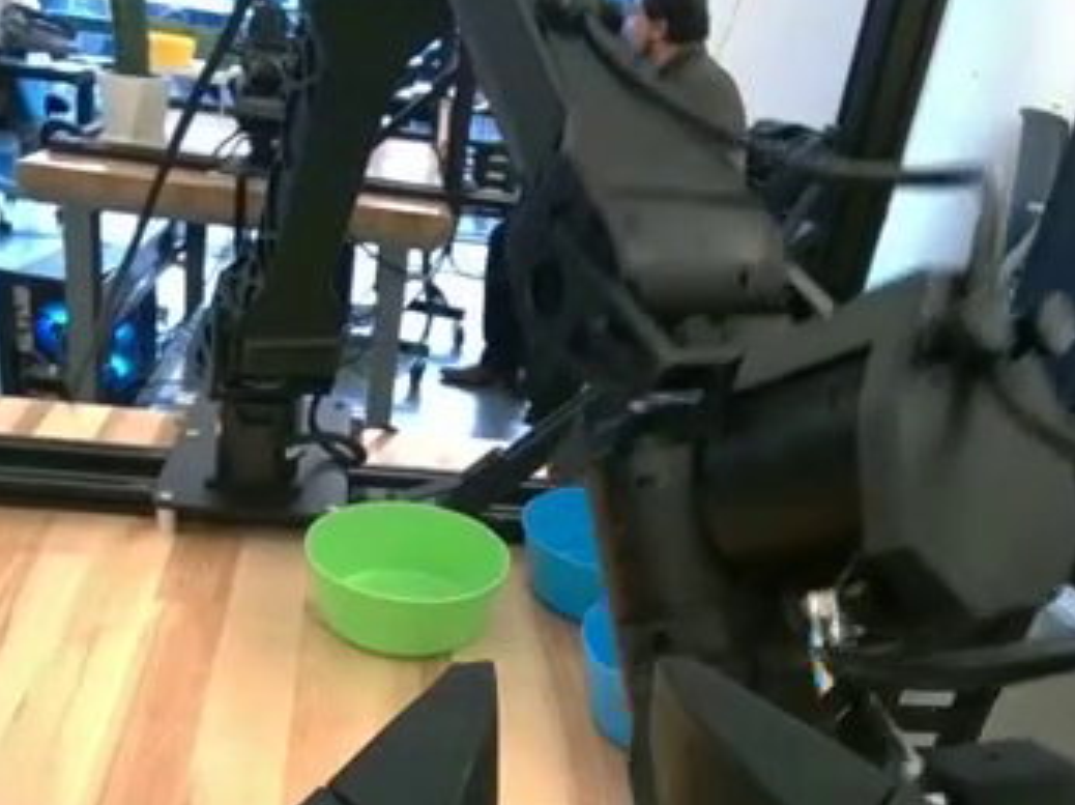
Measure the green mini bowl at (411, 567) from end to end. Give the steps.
Physical span: about 11.0 cm
Edges: (315, 579), (504, 579)
Span in the image = 504 - 315 = 189 px
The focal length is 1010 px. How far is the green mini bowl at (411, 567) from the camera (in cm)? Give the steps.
Distance = focal length * physical span / span in the image = 1010 * 11.0 / 189 = 58.8 cm
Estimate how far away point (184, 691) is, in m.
0.515
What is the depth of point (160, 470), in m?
0.709
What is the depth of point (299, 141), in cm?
53.4
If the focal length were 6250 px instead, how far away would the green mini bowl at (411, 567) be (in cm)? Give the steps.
Distance = focal length * physical span / span in the image = 6250 * 11.0 / 189 = 363.8 cm
